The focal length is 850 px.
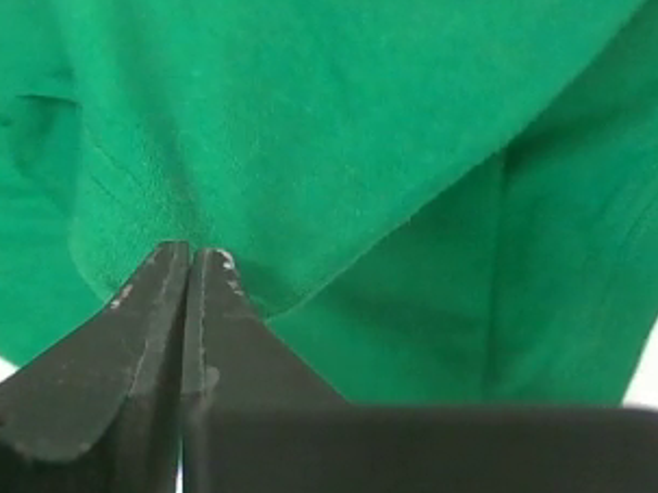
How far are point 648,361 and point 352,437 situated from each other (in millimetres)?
263

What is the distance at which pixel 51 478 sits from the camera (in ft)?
0.146

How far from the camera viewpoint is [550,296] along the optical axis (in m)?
0.277

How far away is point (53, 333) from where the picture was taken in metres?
0.335

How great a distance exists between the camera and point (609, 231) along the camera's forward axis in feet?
0.875

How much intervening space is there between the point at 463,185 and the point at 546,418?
9.74 inches

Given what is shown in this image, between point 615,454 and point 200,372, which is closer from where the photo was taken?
point 615,454

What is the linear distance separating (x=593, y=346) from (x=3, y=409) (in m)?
0.222

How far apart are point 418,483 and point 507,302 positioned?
0.256 meters

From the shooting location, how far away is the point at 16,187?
332mm

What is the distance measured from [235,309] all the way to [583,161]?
186mm

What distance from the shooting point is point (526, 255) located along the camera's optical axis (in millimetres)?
281

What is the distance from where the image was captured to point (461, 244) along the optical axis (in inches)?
11.20

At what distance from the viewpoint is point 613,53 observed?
25.9cm

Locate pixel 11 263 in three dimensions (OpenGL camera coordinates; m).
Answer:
(-0.129, -0.008, -0.336)

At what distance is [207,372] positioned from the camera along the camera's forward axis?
3.60 inches

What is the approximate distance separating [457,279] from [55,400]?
217 millimetres

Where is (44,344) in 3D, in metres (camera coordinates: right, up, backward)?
(-0.115, -0.040, -0.336)

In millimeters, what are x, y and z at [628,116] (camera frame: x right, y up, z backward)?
(89, 39, -265)
